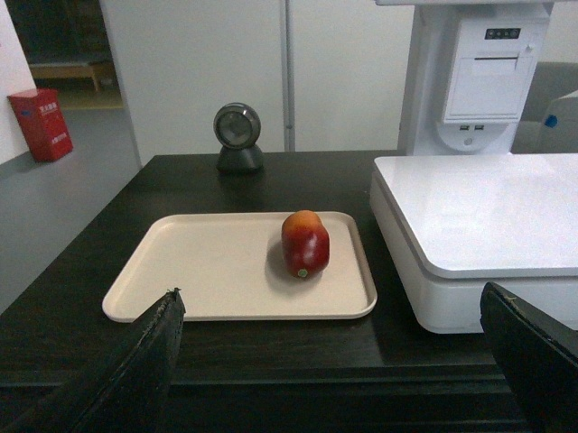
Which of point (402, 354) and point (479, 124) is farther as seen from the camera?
point (479, 124)

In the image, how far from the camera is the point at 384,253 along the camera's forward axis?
19.24 inches

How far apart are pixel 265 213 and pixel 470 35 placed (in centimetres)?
39.1

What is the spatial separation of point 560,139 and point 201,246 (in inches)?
25.38

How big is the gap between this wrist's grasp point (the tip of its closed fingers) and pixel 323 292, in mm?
327

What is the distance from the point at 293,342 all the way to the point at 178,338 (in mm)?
283

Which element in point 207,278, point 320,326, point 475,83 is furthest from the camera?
point 475,83

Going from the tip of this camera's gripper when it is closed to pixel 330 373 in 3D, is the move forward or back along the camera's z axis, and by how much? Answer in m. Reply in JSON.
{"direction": "forward", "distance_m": 0.240}

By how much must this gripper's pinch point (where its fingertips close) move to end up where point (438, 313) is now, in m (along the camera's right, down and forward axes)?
(0.122, 0.060, 0.238)

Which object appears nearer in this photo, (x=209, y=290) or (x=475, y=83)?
(x=209, y=290)

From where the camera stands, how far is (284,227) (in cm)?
45.9

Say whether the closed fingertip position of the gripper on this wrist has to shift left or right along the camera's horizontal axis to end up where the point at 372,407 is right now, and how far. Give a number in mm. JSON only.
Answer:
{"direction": "right", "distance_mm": 60}

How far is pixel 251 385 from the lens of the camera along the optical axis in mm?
334

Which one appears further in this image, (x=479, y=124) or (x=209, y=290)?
(x=479, y=124)

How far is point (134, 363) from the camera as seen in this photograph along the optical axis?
0.075 m

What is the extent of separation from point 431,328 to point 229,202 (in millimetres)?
403

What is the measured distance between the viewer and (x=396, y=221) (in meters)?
0.429

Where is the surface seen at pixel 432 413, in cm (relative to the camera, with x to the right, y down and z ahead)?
(12.4, 17.6, 33.5)

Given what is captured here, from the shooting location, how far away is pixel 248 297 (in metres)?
0.419

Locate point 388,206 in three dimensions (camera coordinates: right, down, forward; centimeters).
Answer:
(11.4, -2.3, 45.9)

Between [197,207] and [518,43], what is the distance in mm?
550

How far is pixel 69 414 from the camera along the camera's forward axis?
62 mm

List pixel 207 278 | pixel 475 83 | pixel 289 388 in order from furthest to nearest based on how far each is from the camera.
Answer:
pixel 475 83
pixel 207 278
pixel 289 388

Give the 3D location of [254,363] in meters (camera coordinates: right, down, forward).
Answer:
(-0.042, 0.133, 0.348)

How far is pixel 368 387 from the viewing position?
0.335 m

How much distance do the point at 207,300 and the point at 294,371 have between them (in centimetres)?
13.5

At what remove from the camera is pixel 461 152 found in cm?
62.4
